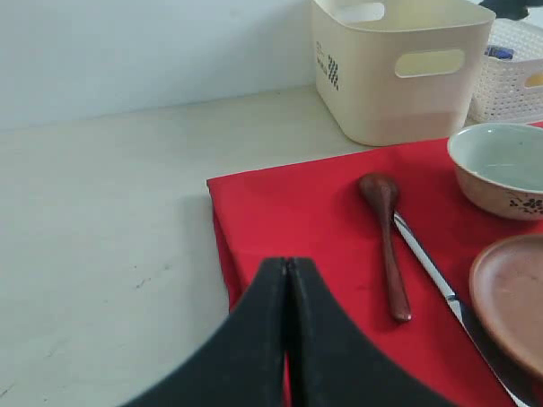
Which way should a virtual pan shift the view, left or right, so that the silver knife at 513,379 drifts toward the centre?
Right.
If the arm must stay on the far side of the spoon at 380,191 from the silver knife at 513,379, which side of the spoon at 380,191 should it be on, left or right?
Left.
